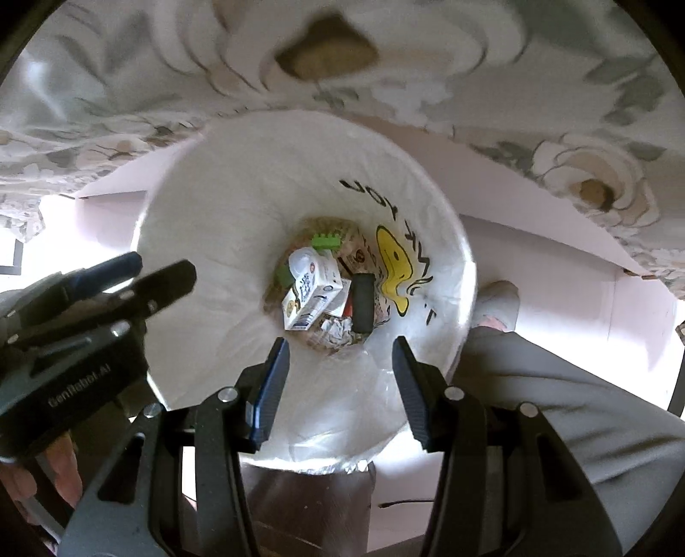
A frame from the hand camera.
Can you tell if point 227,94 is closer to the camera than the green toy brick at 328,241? Yes
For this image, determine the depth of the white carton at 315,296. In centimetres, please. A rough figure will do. Approximately 34 centimetres
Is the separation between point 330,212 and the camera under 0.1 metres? No
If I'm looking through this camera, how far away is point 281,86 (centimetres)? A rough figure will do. Approximately 7 centimetres
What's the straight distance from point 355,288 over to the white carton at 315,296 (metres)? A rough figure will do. Approximately 0.06 metres
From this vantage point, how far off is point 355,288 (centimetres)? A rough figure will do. Approximately 37 centimetres
